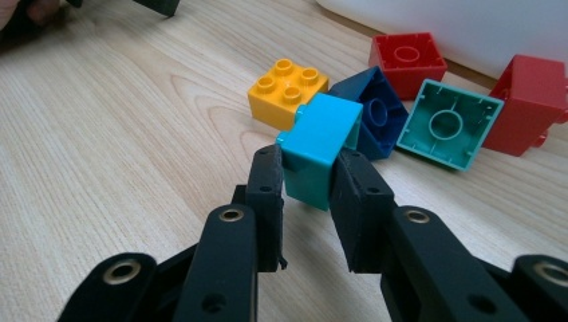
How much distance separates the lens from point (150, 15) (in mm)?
248

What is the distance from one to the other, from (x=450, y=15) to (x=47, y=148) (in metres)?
0.23

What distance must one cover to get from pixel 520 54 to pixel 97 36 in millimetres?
287

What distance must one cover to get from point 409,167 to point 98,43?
0.24 metres

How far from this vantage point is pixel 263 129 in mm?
160

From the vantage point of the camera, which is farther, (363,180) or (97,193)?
(97,193)

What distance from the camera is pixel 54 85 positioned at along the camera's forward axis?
0.20 meters

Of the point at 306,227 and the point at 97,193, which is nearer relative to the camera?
the point at 306,227

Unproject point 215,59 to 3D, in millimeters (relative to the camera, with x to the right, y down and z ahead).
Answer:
(-48, -70, 202)

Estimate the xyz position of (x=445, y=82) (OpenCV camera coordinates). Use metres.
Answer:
(0.094, -0.045, 0.168)

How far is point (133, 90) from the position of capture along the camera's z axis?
0.19 m

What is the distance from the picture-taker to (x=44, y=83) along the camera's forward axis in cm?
20.4

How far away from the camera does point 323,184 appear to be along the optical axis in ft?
0.31

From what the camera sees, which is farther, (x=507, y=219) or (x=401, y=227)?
(x=507, y=219)

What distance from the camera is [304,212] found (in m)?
0.13

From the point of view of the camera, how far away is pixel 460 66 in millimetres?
175

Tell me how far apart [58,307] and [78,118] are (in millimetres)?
113

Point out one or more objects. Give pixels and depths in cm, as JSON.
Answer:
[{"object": "turquoise block", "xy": [319, 149], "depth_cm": 9.1}]
